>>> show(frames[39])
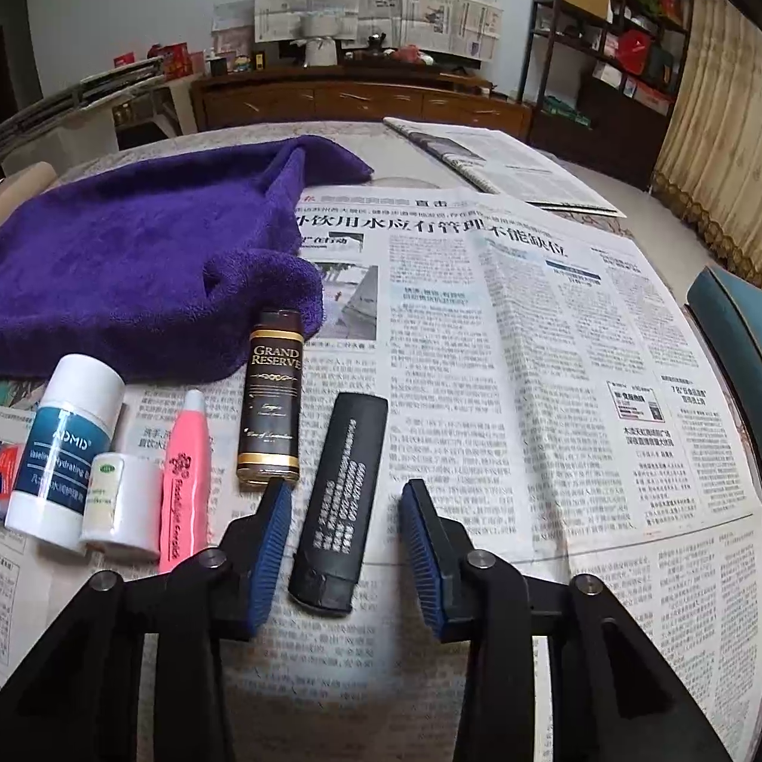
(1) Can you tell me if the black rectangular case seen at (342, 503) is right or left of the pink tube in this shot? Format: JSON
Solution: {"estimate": "right"}
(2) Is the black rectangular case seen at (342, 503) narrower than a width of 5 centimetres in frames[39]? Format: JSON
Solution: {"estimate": true}
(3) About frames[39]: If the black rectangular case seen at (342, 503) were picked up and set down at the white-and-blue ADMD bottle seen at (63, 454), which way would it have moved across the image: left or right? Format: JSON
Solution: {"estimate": "left"}
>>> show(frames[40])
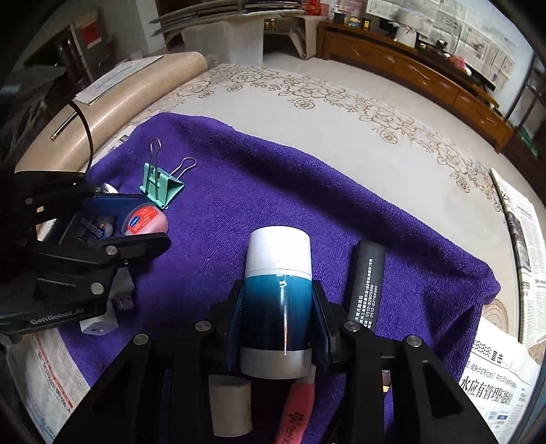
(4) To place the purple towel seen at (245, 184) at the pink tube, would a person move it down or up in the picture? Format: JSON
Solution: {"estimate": "down"}
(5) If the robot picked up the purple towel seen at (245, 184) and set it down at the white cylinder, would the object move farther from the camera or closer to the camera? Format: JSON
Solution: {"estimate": "closer"}
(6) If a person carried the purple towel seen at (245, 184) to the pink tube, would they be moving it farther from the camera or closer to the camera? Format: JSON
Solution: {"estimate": "closer"}
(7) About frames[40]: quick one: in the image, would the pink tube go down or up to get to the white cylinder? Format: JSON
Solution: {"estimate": "up"}
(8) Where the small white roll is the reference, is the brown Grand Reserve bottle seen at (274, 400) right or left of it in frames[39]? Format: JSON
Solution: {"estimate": "right"}
